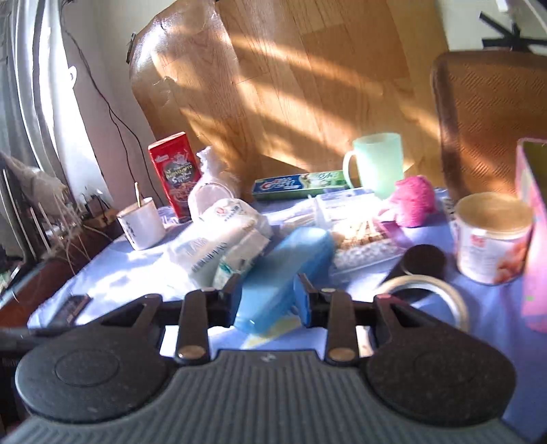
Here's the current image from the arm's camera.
[request] distance from camera to the spot at pixel x=67, y=138?
[reply] Estimated at 682 millimetres.
[request] How do the spot at pixel x=176, y=206 and the spot at pixel x=54, y=143 compare, which is closer to the camera?
[reply] The spot at pixel x=176, y=206 is closer.
[request] Tell me the distance from the camera to the spot at pixel x=367, y=162.
[reply] Maybe 360 millimetres.
[request] Which is at a greater distance from the camera, the spot at pixel x=303, y=394 or the spot at pixel x=318, y=8?
[reply] Looks like the spot at pixel x=318, y=8.
[request] What's the depth of the spot at pixel x=316, y=14 in this frame?
[reply] Close to 348 millimetres.
